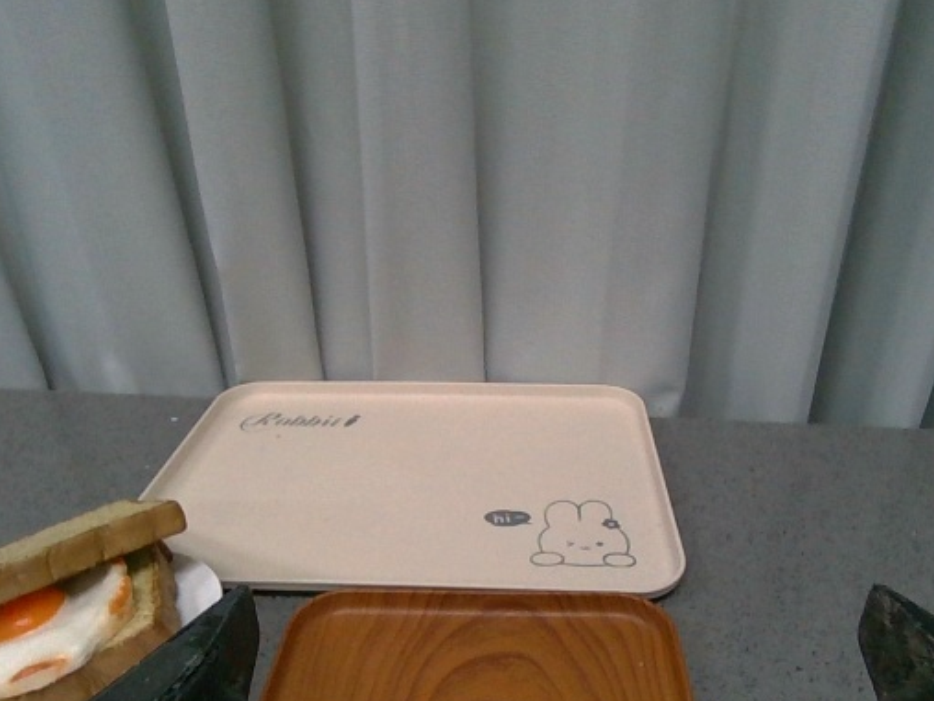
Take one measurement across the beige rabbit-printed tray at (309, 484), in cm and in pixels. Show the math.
Real span ~ 37.9 cm
Edges: (151, 482), (666, 490)
Span in pixels = sqrt((666 - 151)**2 + (490 - 482)**2) = 515 px
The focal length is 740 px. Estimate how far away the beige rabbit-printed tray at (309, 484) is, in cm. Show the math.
Depth = focal length * real span / span in pixels = 740 * 37.9 / 515 = 54.5 cm
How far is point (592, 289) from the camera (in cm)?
60.0
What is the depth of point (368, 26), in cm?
49.6
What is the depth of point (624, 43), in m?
0.50
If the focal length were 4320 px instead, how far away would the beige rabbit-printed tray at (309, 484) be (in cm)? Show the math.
Depth = focal length * real span / span in pixels = 4320 * 37.9 / 515 = 317.9 cm
